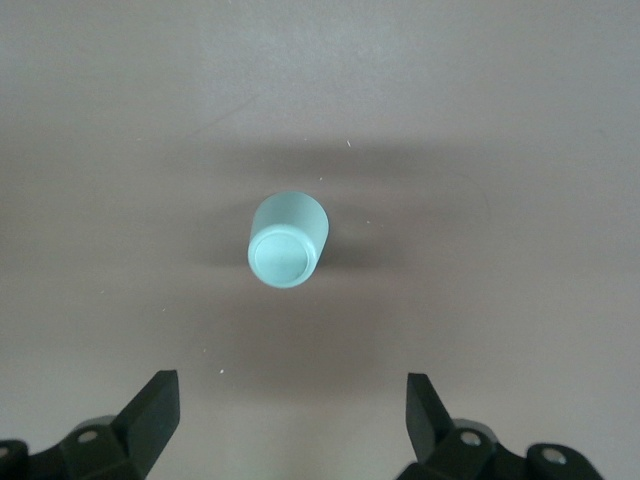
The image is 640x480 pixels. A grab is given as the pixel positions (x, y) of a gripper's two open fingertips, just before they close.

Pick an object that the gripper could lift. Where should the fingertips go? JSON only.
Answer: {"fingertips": [[240, 227], [330, 251]]}

